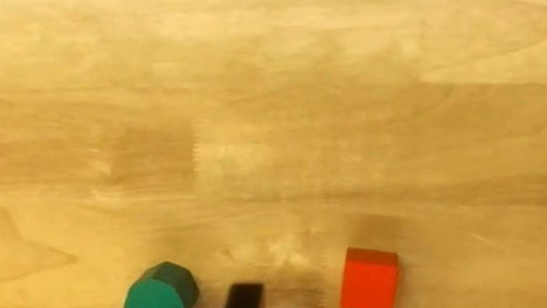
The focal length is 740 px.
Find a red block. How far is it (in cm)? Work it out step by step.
Location: (369, 281)
Opposite edges: (343, 277), (398, 284)
Size in pixels = √((398 − 343)² + (284 − 277)²) = 55 px
Real size ≈ 3.4 cm
Depth = focal length × real size / size in pixels = 740 × 3.4 / 55 = 45.7 cm
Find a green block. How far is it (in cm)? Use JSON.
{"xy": [156, 306], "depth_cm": 46.6}
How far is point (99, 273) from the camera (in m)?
0.505
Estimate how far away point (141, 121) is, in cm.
47.6
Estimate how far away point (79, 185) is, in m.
0.491
